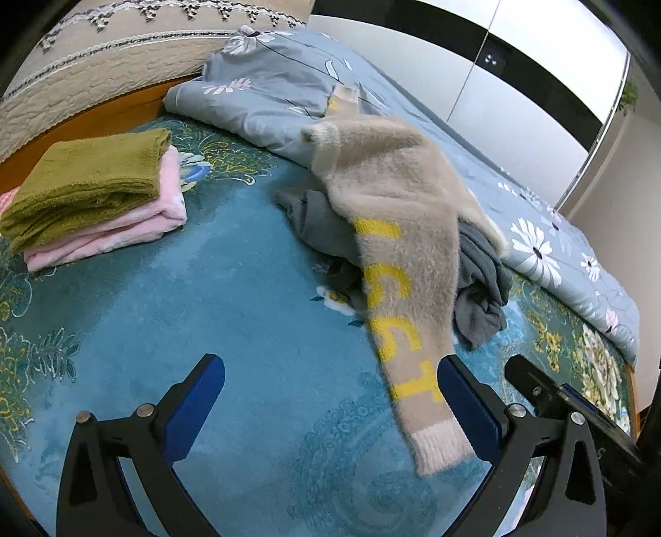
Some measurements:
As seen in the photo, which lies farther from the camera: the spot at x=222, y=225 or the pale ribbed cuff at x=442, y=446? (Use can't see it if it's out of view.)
spot at x=222, y=225

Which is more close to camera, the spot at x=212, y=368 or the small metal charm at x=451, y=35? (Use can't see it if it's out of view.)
can't see it

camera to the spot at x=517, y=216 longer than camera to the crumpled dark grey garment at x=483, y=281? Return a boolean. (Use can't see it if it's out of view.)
True

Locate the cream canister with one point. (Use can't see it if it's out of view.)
can't see it

